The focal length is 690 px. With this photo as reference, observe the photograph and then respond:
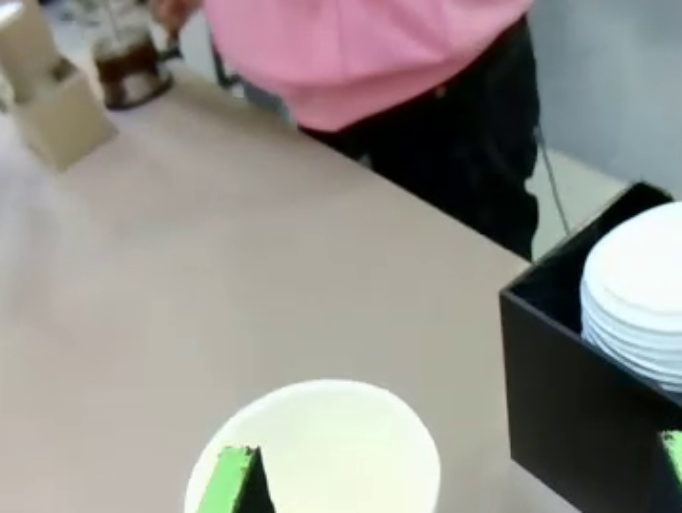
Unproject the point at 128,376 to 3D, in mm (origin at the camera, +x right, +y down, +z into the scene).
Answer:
(-163, 90, 509)

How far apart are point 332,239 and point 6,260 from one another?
0.36 metres

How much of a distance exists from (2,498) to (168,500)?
0.465 feet

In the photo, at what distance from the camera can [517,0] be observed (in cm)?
60.1

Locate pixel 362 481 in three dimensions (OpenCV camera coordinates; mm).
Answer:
(7, 85, 254)

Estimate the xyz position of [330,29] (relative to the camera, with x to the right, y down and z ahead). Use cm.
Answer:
(-1.2, -19.8, 58.8)

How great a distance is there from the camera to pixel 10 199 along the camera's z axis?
0.76m

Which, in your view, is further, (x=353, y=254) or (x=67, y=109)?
(x=67, y=109)

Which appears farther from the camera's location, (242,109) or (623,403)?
(242,109)

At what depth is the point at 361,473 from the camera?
254mm

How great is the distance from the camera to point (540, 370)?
304mm

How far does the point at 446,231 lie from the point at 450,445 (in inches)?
7.75

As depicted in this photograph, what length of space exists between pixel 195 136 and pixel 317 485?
566mm

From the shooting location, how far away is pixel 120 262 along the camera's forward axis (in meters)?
0.62

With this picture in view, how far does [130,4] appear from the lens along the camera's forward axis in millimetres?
803

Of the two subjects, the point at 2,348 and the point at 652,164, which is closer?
the point at 2,348

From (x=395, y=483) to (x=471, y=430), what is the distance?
177 millimetres

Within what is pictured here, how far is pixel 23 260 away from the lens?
662mm

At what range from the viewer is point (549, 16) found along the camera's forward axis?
2809 mm

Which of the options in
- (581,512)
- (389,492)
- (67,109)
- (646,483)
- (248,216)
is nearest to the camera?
(389,492)

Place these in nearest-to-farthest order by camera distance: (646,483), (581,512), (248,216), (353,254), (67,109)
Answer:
(646,483)
(581,512)
(353,254)
(248,216)
(67,109)

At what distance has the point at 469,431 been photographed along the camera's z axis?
16.13 inches

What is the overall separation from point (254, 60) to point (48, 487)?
404 mm
